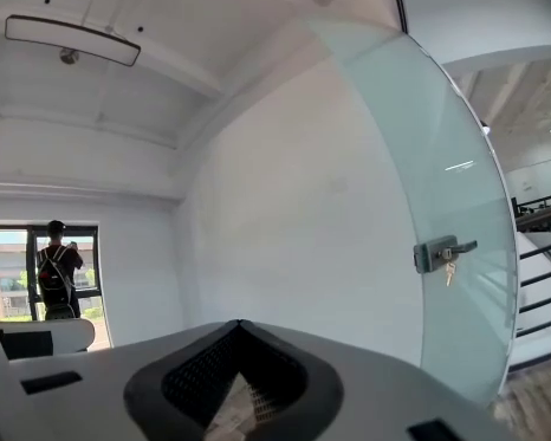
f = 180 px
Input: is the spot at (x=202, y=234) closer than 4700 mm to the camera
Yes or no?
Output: Yes
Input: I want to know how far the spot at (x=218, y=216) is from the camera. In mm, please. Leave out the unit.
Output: 1781
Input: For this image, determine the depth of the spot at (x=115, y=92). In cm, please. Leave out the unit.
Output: 139.7
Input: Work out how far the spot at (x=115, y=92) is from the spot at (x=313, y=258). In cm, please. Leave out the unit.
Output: 288.6
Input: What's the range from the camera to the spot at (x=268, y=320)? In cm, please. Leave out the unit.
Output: 140.1
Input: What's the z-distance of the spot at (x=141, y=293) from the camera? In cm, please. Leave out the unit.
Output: 175.3
